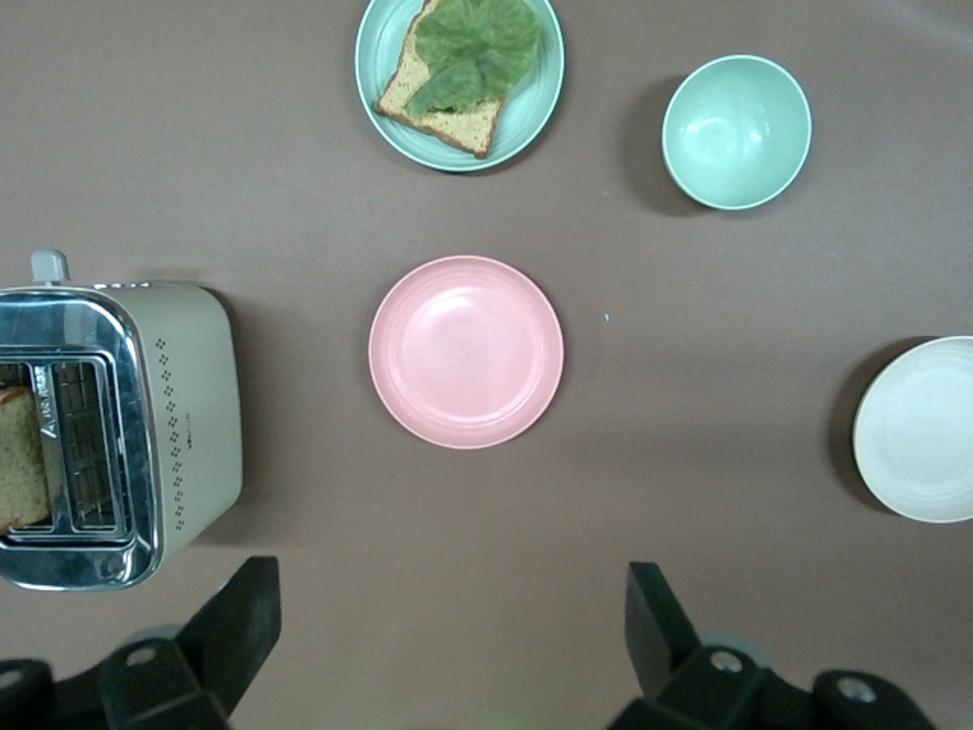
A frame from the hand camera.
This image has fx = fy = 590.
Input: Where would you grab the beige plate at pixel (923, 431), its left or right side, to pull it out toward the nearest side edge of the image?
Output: right
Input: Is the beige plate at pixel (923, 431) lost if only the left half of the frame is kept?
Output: yes
